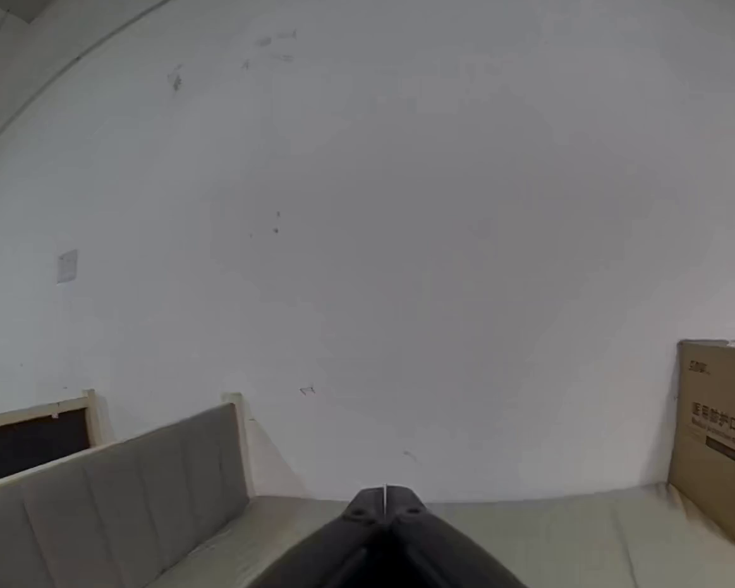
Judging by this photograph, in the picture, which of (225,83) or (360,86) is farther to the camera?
(225,83)

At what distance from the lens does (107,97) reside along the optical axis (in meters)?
1.552

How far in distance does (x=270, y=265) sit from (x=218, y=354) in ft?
1.223

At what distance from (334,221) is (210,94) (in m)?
0.892

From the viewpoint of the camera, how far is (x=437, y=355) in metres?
1.066

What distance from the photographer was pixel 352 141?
1183mm

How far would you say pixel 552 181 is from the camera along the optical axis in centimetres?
103.1

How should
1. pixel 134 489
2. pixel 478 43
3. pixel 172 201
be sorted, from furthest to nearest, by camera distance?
pixel 172 201 → pixel 478 43 → pixel 134 489

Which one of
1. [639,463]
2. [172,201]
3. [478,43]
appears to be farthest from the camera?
[172,201]

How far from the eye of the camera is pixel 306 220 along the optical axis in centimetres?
119.1

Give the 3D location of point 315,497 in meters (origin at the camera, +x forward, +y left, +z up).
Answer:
(1.105, 0.188, -0.700)

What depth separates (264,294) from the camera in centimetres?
120.3

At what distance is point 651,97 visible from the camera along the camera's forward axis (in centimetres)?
95.4

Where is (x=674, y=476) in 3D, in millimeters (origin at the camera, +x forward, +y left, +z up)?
(803, -1044, -577)

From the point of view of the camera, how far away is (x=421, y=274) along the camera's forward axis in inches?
43.18

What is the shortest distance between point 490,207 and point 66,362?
2071mm

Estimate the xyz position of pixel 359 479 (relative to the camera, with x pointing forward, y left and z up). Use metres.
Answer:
(1.079, 0.031, -0.610)

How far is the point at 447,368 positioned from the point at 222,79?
4.925 feet

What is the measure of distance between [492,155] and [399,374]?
76.7 cm

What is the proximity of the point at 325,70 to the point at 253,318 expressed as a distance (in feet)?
3.219

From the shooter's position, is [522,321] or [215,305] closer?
[522,321]

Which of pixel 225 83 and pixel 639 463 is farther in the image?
pixel 225 83

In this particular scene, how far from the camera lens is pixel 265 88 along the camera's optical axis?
1289mm
